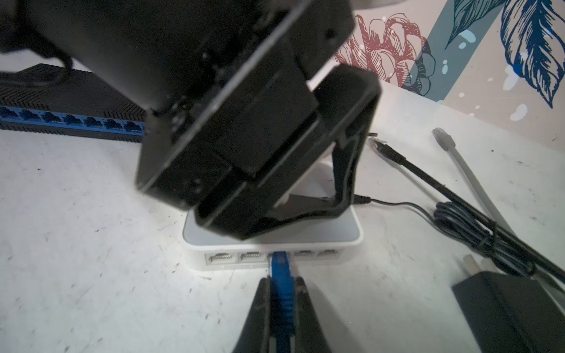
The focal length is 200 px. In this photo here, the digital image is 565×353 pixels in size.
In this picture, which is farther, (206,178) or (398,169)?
(398,169)

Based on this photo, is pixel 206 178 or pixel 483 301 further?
pixel 483 301

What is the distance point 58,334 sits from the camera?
84 mm

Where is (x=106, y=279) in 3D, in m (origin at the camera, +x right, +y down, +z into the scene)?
(-0.088, 0.050, 0.100)

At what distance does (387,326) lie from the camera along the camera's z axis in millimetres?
105

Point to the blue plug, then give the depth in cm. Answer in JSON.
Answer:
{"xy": [280, 265], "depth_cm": 10.2}

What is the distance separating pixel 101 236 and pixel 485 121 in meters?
0.590

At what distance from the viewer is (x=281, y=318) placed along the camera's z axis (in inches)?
3.33

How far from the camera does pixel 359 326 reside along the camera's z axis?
103mm

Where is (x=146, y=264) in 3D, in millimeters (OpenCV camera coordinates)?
(-73, 47, 107)

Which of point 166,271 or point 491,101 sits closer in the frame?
point 166,271

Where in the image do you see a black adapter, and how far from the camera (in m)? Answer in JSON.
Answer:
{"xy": [514, 312], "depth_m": 0.097}

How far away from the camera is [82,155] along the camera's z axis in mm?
153

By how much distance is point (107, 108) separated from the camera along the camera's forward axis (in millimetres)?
156

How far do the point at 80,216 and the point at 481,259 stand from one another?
27.2 centimetres

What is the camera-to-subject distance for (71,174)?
140 mm

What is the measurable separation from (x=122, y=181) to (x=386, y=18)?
0.556 m

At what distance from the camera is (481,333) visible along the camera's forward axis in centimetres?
10.6
